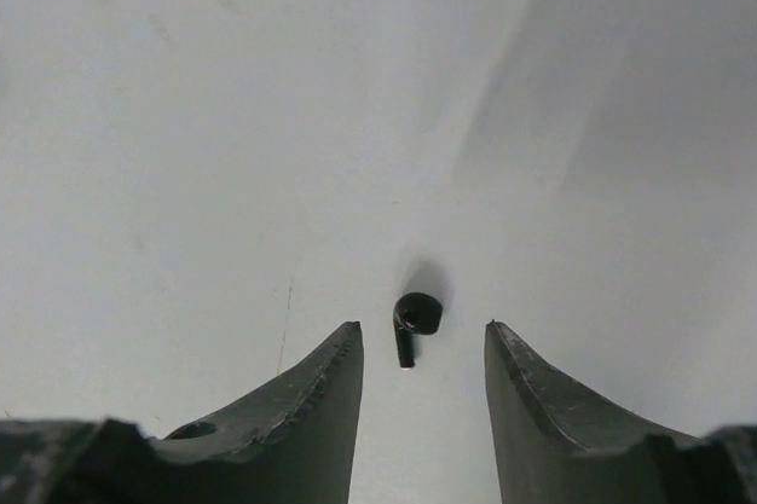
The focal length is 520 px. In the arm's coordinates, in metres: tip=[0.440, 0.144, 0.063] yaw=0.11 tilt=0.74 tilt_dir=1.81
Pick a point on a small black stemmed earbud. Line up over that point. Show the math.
Small black stemmed earbud: at (419, 307)
Going straight down, the gripper lands at: (437, 301)
Error right in the picture ≈ -0.006 m
Error up in the picture ≈ -0.002 m
Picture right, in the arm's axes = (cos(yaw), sin(yaw)) = (cos(0.11), sin(0.11)) = (0.994, 0.110)
Picture up, in the arm's axes = (-sin(yaw), cos(yaw)) = (-0.110, 0.994)
Move = error right × picture right + error up × picture up = -0.006 × (0.994, 0.110) + (-0.002) × (-0.110, 0.994) = (-0.006, -0.003) m
Goal = tip + move = (0.440, 0.144) + (-0.006, -0.003) = (0.434, 0.141) m
Length of the move = √((-0.006)² + (-0.003)²) = 0.007 m
Lined up to begin with (within 0.02 m)? 0.007 < 0.02, so yes
